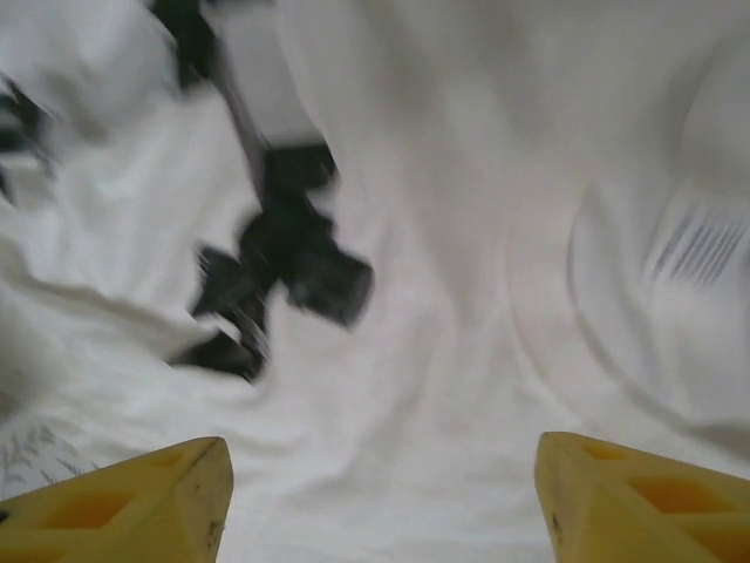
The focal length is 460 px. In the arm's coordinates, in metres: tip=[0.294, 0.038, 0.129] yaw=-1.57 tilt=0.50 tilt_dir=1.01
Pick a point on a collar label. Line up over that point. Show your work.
Collar label: pixel (697, 246)
Spot straight below the gripper: (492, 320)
Gap right in the picture ≈ 0.071 m
Gap up in the picture ≈ 0.033 m
Picture right, in the arm's axes = (cos(yaw), sin(yaw)) = (cos(-1.57), sin(-1.57)) = (0.001, -1.000)
Picture up, in the arm's axes = (-sin(yaw), cos(yaw)) = (1.000, 0.001)
Move = gap right × picture right + gap up × picture up = 0.071 × (0.001, -1.000) + 0.033 × (1.000, 0.001) = (0.033, -0.071) m
Target = tip + move = (0.294, 0.038) + (0.033, -0.071) = (0.327, -0.033) m
Distance to move = √(0.033² + (-0.071)²) = 0.078 m
Lined up already (within 0.02 m)? 0.078 ≥ 0.02, so no
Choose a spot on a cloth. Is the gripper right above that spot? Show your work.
Cloth: pixel (469, 353)
Spot straight below the gripper: (492, 320)
Gap right in the picture ≈ -0.010 m
Gap up in the picture ≈ -0.016 m
Picture right, in the arm's axes = (cos(yaw), sin(yaw)) = (cos(-1.57), sin(-1.57)) = (0.001, -1.000)
Picture up, in the arm's axes = (-sin(yaw), cos(yaw)) = (1.000, 0.001)
Move = gap right × picture right + gap up × picture up = -0.010 × (0.001, -1.000) + (-0.016) × (1.000, 0.001) = (-0.016, 0.010) m
Target = tip + move = (0.294, 0.038) + (-0.016, 0.010) = (0.278, 0.048) m
Distance to move = √((-0.016)² + 0.010²) = 0.019 m
Lined up (within 0.02 m)? 0.019 < 0.02, so yes
